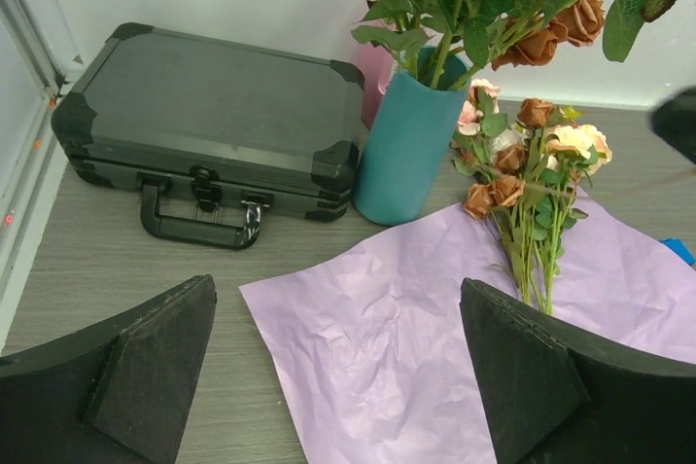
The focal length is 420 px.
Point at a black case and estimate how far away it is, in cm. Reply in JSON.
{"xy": [214, 107], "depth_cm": 48.0}
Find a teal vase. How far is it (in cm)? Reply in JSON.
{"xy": [408, 146], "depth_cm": 44.2}
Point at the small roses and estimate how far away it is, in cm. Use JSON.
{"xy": [525, 185], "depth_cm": 54.2}
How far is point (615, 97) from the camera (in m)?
0.784
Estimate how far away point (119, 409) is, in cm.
8.7
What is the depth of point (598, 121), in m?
0.751
